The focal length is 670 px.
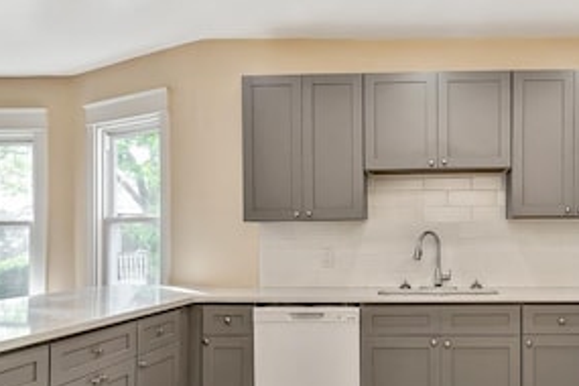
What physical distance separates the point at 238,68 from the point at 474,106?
158 cm

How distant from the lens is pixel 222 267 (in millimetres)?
4526

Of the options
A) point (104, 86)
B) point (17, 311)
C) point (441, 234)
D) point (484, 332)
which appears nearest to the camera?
point (17, 311)

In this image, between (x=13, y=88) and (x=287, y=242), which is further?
(x=13, y=88)

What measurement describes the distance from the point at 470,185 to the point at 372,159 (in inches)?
26.9

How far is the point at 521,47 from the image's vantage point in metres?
4.35

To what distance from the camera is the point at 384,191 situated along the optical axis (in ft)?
14.2

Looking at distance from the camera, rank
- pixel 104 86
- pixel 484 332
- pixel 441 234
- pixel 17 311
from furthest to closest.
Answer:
pixel 104 86, pixel 441 234, pixel 484 332, pixel 17 311

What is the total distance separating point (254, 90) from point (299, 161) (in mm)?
514

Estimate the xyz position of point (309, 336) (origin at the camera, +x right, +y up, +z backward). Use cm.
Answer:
(12, -81, -377)

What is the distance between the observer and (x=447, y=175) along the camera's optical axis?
4261 mm

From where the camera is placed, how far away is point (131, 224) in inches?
196

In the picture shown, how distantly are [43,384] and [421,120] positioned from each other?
2.58m

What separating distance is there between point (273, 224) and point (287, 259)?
0.24 m

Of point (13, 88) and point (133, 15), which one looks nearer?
point (133, 15)

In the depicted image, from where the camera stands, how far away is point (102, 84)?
5.20 metres

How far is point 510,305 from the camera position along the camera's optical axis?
11.8 feet

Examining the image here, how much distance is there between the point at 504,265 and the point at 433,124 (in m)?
1.02

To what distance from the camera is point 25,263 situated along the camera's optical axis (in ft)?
17.5

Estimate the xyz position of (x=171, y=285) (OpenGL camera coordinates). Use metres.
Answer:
(-0.77, -0.63, -4.61)

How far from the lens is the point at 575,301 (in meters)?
3.53

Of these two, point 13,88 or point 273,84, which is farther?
point 13,88

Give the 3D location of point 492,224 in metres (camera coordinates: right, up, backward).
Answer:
(1.32, -0.20, -4.22)
